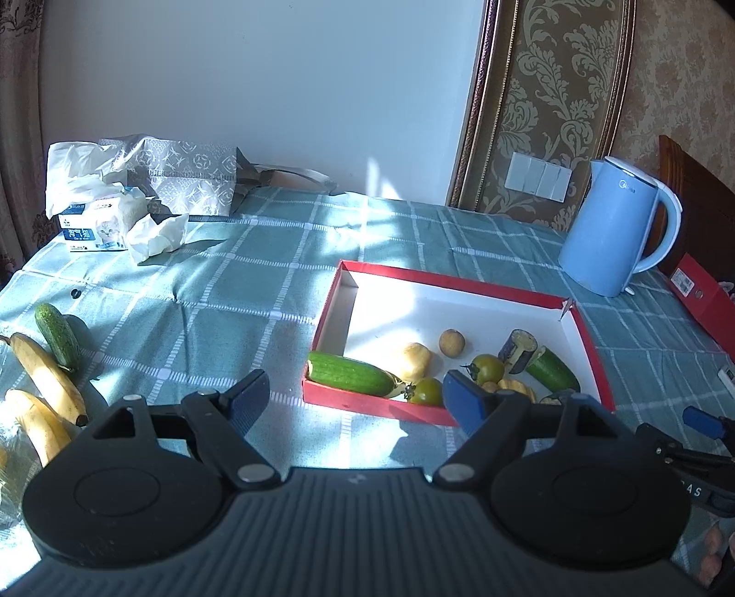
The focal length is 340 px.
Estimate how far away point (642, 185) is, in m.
0.392
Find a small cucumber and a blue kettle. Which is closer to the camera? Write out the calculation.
Small cucumber: at (327, 369), depth ≈ 27.6 cm
Blue kettle: at (606, 239), depth ≈ 47.0 cm
Comparison: 27.6 < 47.0
Answer: small cucumber
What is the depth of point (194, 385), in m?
0.277
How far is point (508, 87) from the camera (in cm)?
58.5
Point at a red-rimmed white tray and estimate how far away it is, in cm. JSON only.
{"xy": [376, 309], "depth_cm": 39.4}
